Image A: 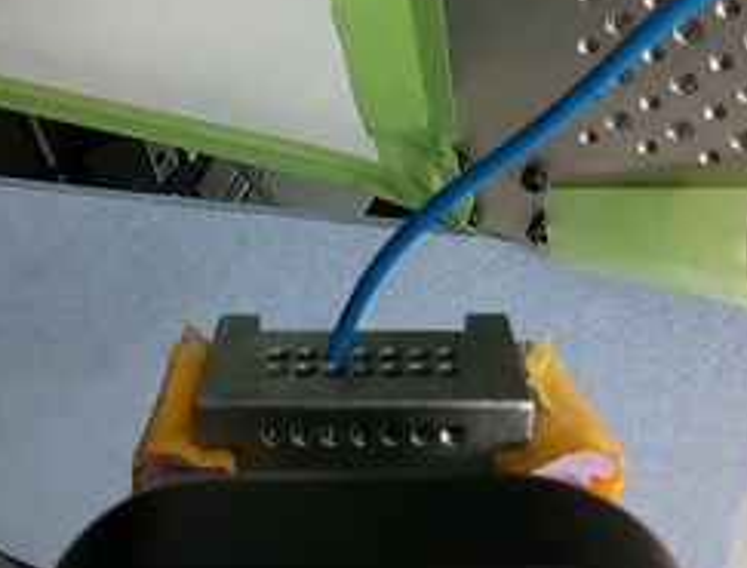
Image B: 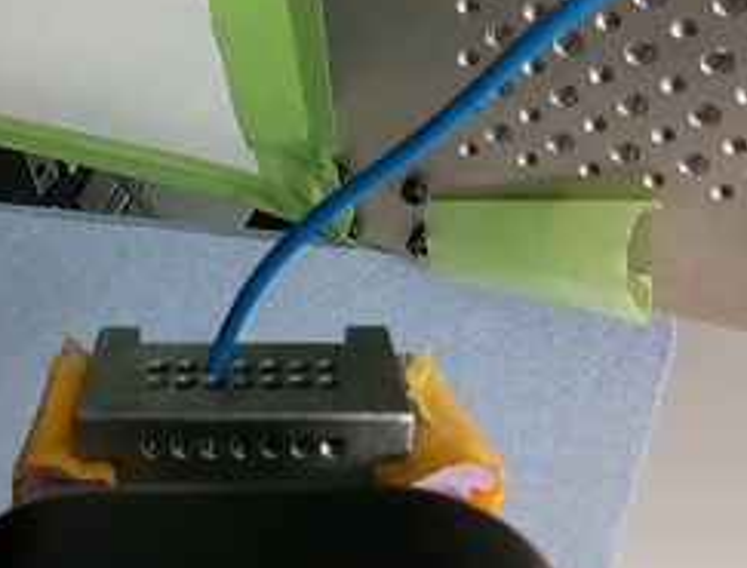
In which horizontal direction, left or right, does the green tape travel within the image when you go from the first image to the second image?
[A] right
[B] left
B
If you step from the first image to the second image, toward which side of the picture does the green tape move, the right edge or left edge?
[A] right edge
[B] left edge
B
